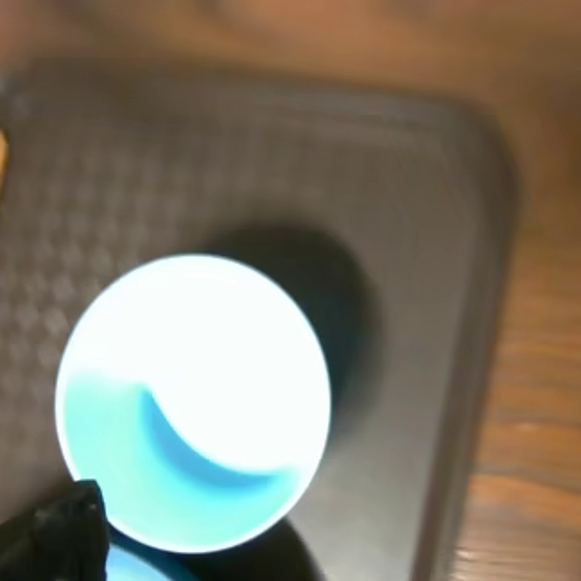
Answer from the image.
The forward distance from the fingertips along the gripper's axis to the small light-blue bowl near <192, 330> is 18.7 cm.
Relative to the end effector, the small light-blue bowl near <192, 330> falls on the left.
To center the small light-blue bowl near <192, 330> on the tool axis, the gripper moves 9.2 cm to the left and 5.3 cm down.
